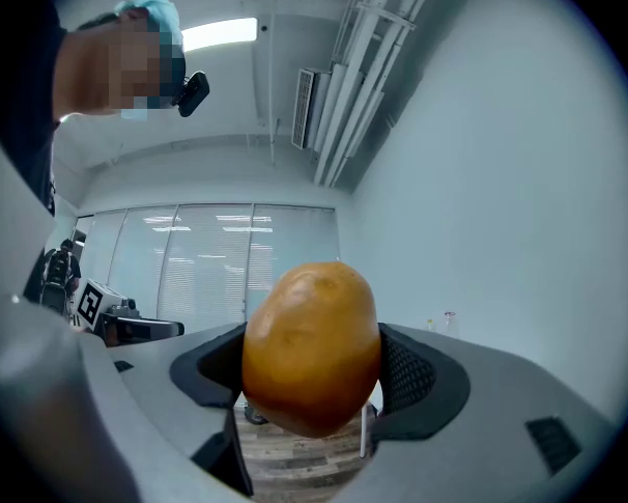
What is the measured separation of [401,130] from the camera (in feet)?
3.622

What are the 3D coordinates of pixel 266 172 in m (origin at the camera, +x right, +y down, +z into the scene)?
(-0.725, -1.201, 2.190)

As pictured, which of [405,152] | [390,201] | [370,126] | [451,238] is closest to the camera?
[451,238]

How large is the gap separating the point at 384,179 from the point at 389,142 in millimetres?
402

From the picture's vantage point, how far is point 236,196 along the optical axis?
2.010 metres

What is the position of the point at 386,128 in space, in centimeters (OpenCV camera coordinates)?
(77.4, -133.0, 132.9)

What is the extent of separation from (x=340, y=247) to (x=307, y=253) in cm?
44.1

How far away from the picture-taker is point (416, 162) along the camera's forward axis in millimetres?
1007

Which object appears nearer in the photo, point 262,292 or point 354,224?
point 262,292

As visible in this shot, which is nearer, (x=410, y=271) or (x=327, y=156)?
(x=410, y=271)

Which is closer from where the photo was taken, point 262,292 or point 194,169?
point 262,292

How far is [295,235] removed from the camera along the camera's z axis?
6.461 ft

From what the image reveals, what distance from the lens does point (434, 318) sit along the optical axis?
83.8 centimetres

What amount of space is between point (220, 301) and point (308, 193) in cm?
182.3

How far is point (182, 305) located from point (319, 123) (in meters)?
2.642

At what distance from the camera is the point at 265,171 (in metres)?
2.193

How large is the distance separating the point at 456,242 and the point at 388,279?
76.4 centimetres

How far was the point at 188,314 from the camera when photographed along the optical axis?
1.518m

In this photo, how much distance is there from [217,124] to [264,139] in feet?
2.640

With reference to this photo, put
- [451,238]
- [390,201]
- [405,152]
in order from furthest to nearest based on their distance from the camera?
[390,201] > [405,152] > [451,238]

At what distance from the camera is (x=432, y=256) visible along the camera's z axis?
90.9 cm

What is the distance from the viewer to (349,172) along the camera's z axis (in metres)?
2.387

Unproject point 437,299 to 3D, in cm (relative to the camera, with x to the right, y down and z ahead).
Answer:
(80.2, 31.5, 83.8)
